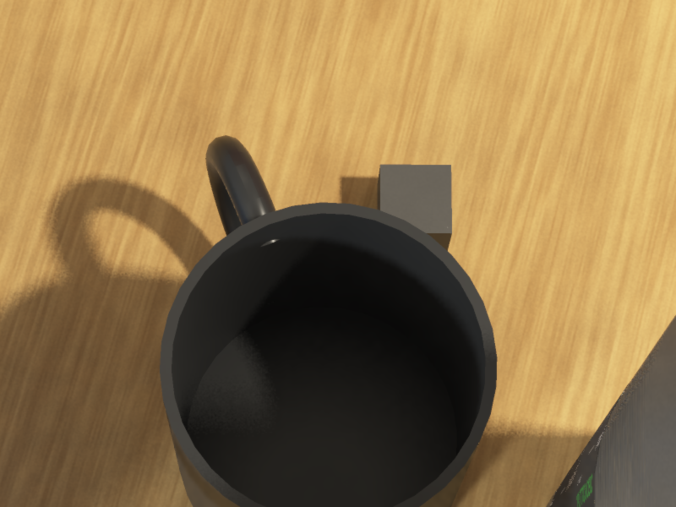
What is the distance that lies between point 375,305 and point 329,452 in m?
0.05

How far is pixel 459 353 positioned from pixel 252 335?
0.254ft

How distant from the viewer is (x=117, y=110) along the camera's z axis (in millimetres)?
712

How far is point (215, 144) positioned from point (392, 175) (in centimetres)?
7.7

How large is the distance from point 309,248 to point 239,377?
0.07 meters

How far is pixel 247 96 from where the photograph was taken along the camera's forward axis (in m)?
0.71

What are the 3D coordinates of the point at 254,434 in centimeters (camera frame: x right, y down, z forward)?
(-2.5, 5.4, 68.2)

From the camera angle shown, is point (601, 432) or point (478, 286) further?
point (478, 286)

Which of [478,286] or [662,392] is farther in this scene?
[478,286]

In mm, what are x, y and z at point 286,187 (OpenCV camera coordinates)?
(-16, -20, 707)

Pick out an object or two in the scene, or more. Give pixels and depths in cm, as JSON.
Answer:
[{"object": "block", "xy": [418, 197], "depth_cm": 68.5}]

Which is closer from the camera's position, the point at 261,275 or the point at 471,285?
the point at 471,285

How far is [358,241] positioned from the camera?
0.62 metres

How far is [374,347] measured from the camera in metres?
0.69

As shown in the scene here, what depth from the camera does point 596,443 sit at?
1.771 ft

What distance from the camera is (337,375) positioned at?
27.07 inches

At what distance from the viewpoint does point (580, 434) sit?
2.259 ft

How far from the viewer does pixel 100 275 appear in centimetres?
69.8
